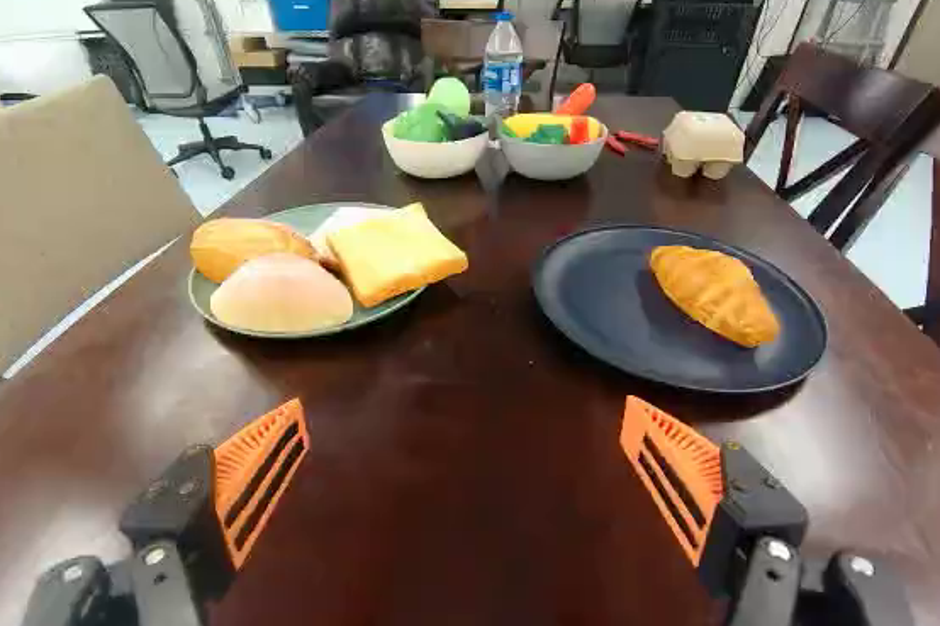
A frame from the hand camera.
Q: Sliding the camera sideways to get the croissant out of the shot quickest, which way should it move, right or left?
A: Left
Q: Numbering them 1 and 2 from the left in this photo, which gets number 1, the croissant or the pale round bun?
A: The pale round bun
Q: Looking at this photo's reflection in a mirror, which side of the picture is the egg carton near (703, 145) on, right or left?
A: Left
